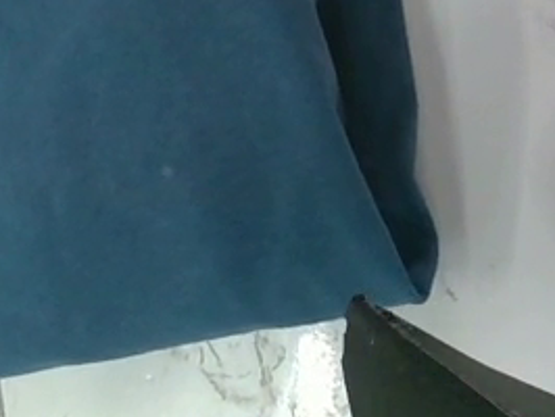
Say how far point (134, 330) is from point (94, 38). Answer in cm.
7.8

Say how far point (320, 284) is from point (236, 119). Answer in cm.
4.5

Say how far point (34, 76) is from point (307, 57). Answer in cm.
7.6

Give me the depth of point (94, 38). Answer in cm.
20.3

Depth of point (268, 19) from the viewer in cm?
19.1

Under 41 centimeters from the camera, point (320, 284)? Reply YES or NO.
YES.

